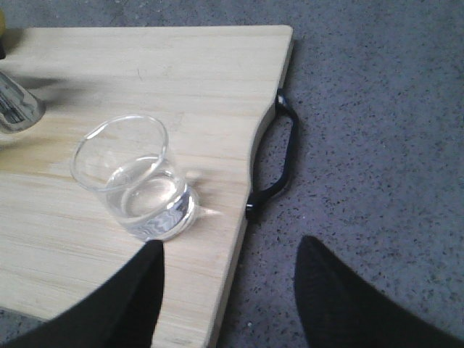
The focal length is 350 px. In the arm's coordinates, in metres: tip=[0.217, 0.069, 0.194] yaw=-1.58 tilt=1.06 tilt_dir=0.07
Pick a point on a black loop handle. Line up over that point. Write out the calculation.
Black loop handle: at (257, 199)
Going straight down, the gripper lands at: (263, 333)
Offset right in the picture ~ 0.003 m
Offset up in the picture ~ 0.072 m
Picture right, in the arm's axes = (cos(yaw), sin(yaw)) = (cos(-1.58), sin(-1.58)) = (-0.009, -1.000)
Picture up, in the arm's axes = (-sin(yaw), cos(yaw)) = (1.000, -0.009)
Move = offset right * picture right + offset up * picture up = 0.003 * (-0.009, -1.000) + 0.072 * (1.000, -0.009) = (0.072, -0.004) m
Goal = tip + move = (0.217, 0.069) + (0.072, -0.004) = (0.289, 0.065) m
Distance to move = sqrt(0.072**2 + (-0.004)**2) = 0.072 m
Lined up before moving (within 0.02 m)? 0.072 >= 0.02, so no
